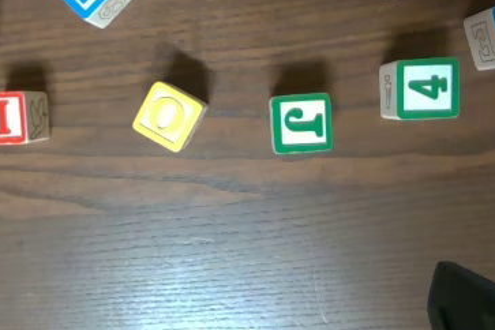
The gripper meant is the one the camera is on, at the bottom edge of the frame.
to point at the green-faced cube at column 420, row 86 how must the gripper move in left right and up down
Use centimeters. Reply in plain English.
The offset is 11 cm to the right and 1 cm up.

How far from the tips of my gripper is the yellow-faced cube at column 172, row 111, in centimeters? Reply in plain English.
Distance is 15 cm.

how far is the green-faced cube at column 420, row 86 in front of gripper along the direction its pointing
Use centimeters. Reply in plain English.
14 cm along the approach axis.

